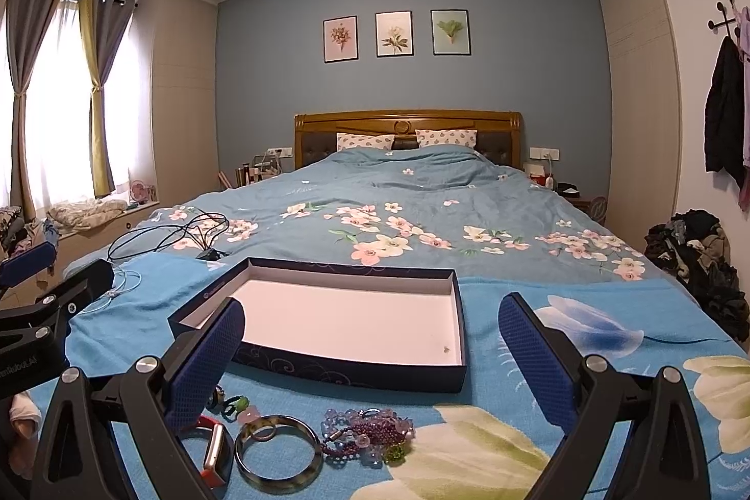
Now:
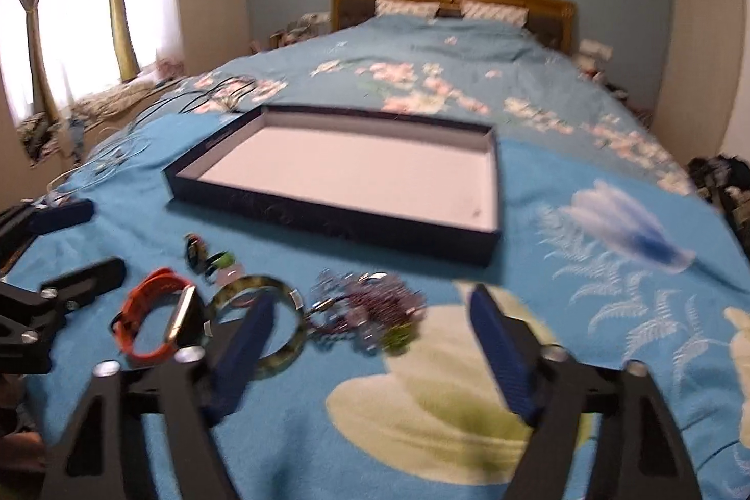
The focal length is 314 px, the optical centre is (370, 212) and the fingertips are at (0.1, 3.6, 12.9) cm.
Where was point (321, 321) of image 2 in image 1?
[333, 447]
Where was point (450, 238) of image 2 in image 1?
[426, 374]
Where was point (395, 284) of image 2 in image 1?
[388, 415]
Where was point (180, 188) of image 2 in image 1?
[182, 333]
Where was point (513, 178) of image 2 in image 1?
[474, 315]
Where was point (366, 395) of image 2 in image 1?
[379, 496]
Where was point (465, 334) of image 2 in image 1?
[451, 443]
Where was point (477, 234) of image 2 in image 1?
[448, 369]
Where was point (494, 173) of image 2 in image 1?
[458, 313]
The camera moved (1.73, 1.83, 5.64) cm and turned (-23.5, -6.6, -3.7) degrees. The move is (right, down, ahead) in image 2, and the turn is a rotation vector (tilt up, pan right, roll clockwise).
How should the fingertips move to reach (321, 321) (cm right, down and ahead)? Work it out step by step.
In image 1: (333, 447)
Lens distortion: too large to triangulate
Depth by eye ≈ 17.0 cm
Right of the camera ≈ -2.8 cm
Down from the camera ≈ 6.2 cm
From the fingertips = (right, down, depth) − fingertips = (-2.8, 6.2, 17.0) − (0.1, 3.6, 12.9) = (-2.9, 2.6, 4.1) cm
Between the fingers? no
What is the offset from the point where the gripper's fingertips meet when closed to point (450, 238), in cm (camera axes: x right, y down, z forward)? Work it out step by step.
In image 1: (426, 374)
Lens distortion: too large to triangulate
Depth by eye ≈ 19.2 cm
Right of the camera = (x − centre x) × depth / focal length = (450 − 370) × 19.2 / 314 = 4.9 cm
Down from the camera = (y − centre y) × depth / focal length = (238 − 212) × 19.2 / 314 = 1.6 cm
From the fingertips = (right, down, depth) − fingertips = (4.9, 1.6, 19.2) − (0.1, 3.6, 12.9) = (4.8, -2.0, 6.3) cm
Between the fingers? no
